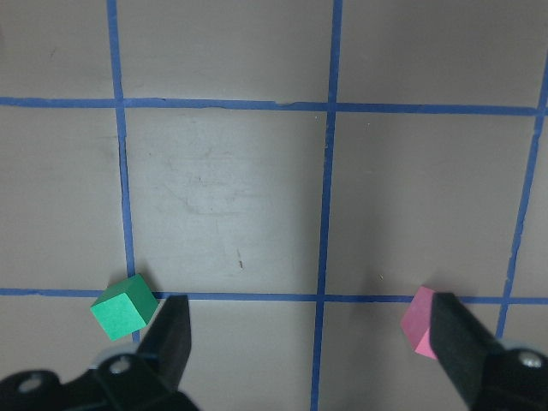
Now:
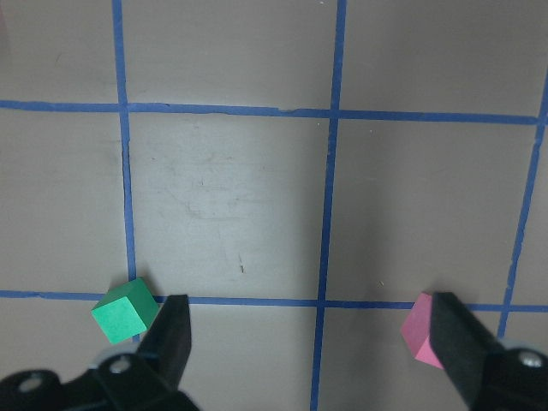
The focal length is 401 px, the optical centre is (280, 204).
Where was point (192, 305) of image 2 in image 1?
[191, 301]
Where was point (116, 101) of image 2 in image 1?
[111, 96]
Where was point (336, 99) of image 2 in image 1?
[334, 92]
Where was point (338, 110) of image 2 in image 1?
[336, 103]
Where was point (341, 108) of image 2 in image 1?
[338, 101]
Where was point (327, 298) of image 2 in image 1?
[327, 292]
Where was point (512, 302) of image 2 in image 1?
[512, 295]
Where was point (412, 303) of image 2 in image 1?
[411, 297]
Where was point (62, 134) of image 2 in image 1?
[59, 131]
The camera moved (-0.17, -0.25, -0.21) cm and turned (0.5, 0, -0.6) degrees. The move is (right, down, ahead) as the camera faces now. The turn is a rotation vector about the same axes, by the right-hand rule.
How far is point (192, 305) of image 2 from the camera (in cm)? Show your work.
Same point in image 1: (191, 301)
Lens distortion: small
Without the rotation = (191, 301) rotated by (-0.5, 0, 0.6) degrees = (190, 304)
Disparity in x = 190 - 192 = -2 px, too small to triangulate
Estimated depth ≈ 51.5 cm
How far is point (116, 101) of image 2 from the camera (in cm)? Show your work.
Same point in image 1: (111, 96)
Lens distortion: small
Without the rotation = (111, 96) rotated by (-0.5, 0, 0.6) degrees = (113, 98)
Disparity in x = 113 - 116 = -3 px, too small to triangulate
Estimated depth ≈ 45.1 cm
